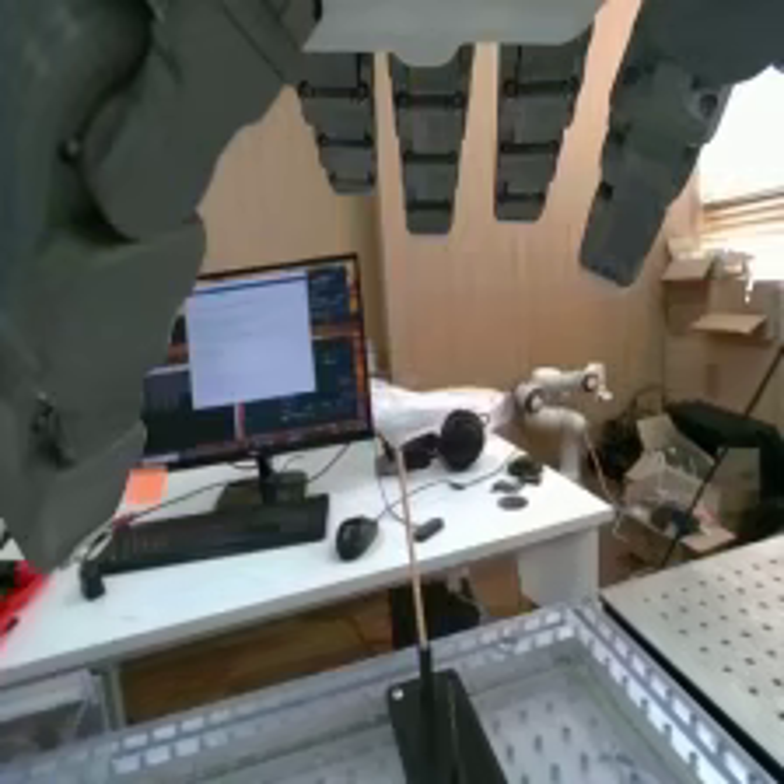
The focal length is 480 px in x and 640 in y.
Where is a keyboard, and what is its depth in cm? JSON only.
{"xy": [239, 530], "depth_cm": 91.9}
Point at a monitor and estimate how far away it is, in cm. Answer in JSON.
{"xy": [264, 362], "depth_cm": 106.9}
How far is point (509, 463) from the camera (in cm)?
109.8
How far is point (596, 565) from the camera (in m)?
0.89
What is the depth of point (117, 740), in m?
0.43
